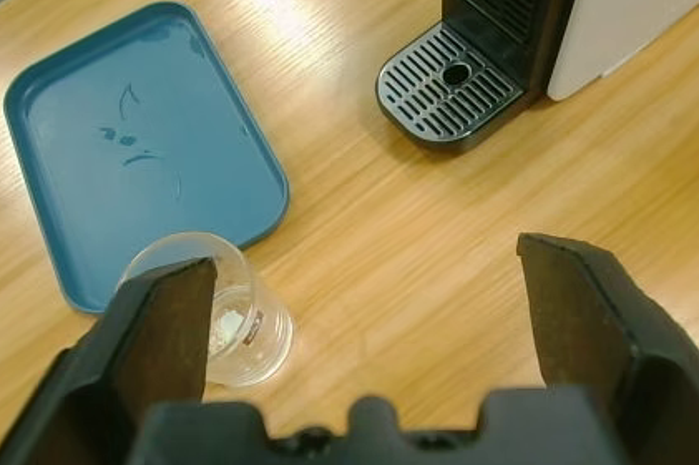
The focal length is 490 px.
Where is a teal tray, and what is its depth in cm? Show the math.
Pixel: (141, 140)
Edges: (31, 201), (244, 103)
Size in the image = √((244 − 31)² + (201 − 103)²) = 234 px
Real size ≈ 17.2 cm
Depth = focal length × real size ÷ size in the image = 490 × 17.2 ÷ 234 = 36.0 cm
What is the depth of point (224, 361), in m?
0.252
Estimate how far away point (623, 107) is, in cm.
33.6
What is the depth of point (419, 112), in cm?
32.6
